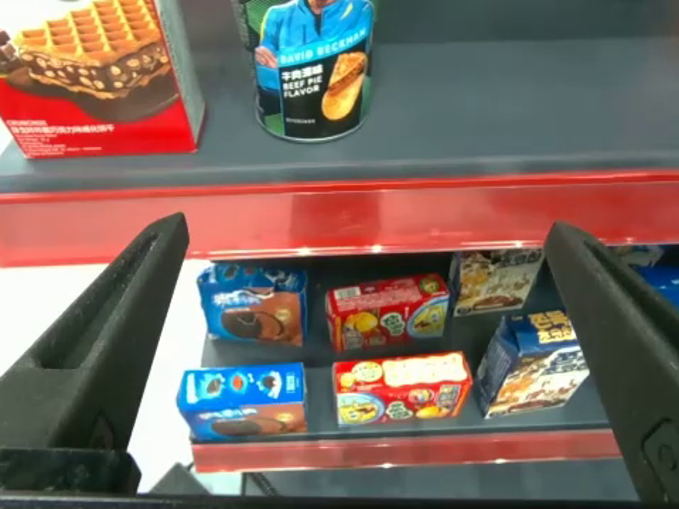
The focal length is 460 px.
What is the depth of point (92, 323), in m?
0.088
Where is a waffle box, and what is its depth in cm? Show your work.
Position in the image: (396, 389)
Opposite edges: (336, 394), (471, 383)
Span in pixels = sqrt((471 - 336)^2 + (394 - 383)^2) = 135 px
True span ≈ 14.2 cm
Distance = focal length * true span / span in pixels = 460 * 14.2 / 135 = 48.4 cm
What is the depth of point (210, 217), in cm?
23.4
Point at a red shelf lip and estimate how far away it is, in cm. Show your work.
Position in the image: (666, 205)
Opposite edges: (380, 180), (382, 252)
Span in pixels = sqrt((382 - 380)^2 + (252 - 180)^2) = 72 px
True span ≈ 3.8 cm
Distance = focal length * true span / span in pixels = 460 * 3.8 / 72 = 24.3 cm
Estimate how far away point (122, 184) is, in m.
0.231
